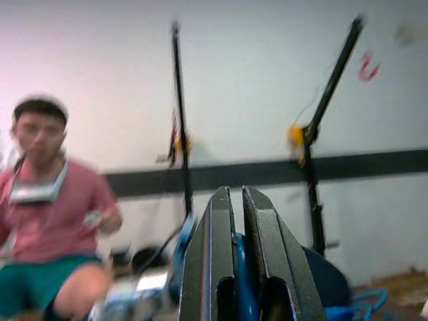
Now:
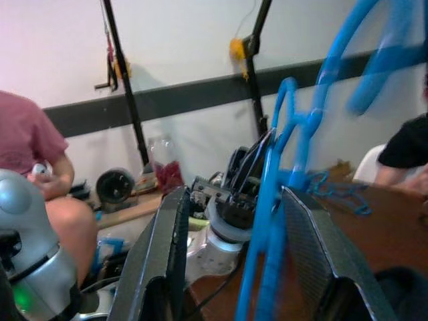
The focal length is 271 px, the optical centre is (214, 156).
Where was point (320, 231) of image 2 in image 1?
on the gripper
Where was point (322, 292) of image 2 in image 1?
on the gripper
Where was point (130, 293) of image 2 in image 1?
on the gripper
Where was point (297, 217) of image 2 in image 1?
on the gripper
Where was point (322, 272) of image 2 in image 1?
on the gripper
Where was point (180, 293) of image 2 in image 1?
on the gripper
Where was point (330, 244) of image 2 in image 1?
on the gripper
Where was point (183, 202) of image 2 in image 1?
on the gripper
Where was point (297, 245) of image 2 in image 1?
on the gripper
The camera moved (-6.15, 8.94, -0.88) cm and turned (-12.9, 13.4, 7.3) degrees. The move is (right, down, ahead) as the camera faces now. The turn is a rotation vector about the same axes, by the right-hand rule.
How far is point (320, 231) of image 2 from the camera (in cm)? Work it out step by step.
Match in image 1: it moves with the camera, so can't triangulate
Depth by eye ≈ 7.9 cm
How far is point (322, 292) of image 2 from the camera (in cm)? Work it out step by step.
Match in image 1: it moves with the camera, so can't triangulate
Depth by eye ≈ 7.1 cm
